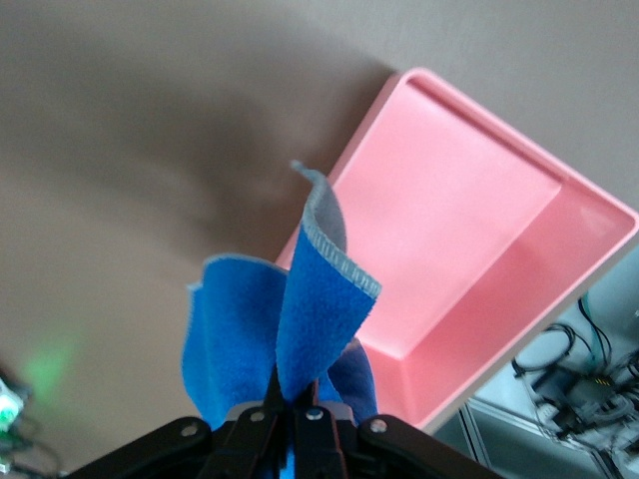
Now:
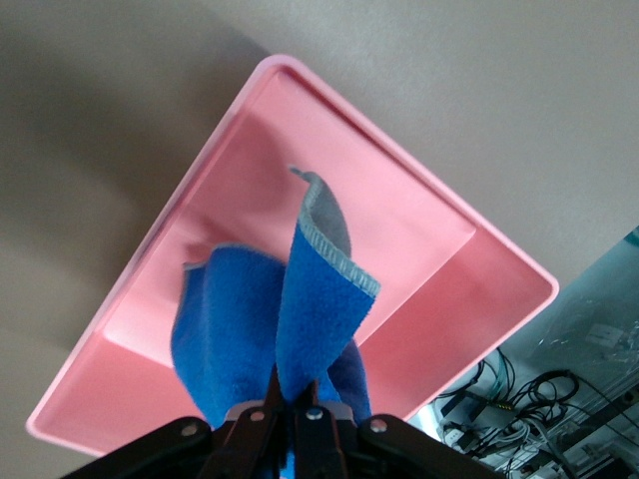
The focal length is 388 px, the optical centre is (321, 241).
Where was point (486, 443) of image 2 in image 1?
[584, 419]
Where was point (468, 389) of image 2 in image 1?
[560, 364]
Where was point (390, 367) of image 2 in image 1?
[494, 306]
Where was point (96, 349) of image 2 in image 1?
hidden
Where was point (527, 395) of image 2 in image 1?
[627, 369]
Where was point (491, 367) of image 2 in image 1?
[583, 340]
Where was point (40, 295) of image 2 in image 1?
hidden
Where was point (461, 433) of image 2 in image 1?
[555, 409]
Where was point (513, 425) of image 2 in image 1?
[613, 400]
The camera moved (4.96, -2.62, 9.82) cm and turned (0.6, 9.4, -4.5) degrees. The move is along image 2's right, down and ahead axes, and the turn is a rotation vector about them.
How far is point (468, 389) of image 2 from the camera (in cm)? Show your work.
Same point in image 1: (560, 364)
Lens distortion: small
Without the rotation = (560, 364) rotated by (-0.6, -9.4, 4.5) degrees = (471, 373)
Shift in y = 373 - 389 = -16 px
Pixels from centre = 373 - 241 = 132 px
Depth = (focal length * move down - pixels from centre * move ahead) / shift = (388 * (-2.62) - 132 * 9.82) / (-16) = (-1016.56 - 1296.24) / (-16) = -2312.8 / (-16) = 144.6 cm
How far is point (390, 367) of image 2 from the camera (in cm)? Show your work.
Same point in image 1: (494, 306)
Lens distortion: small
Without the rotation = (494, 306) rotated by (-0.6, -9.4, 4.5) degrees = (417, 317)
Shift in y = 317 - 367 = -50 px
Pixels from centre = 317 - 241 = 76 px
Depth = (focal length * move down - pixels from centre * move ahead) / shift = (388 * (-2.62) - 76 * 9.82) / (-50) = (-1016.56 - 746.32) / (-50) = -1762.88 / (-50) = 35.3 cm
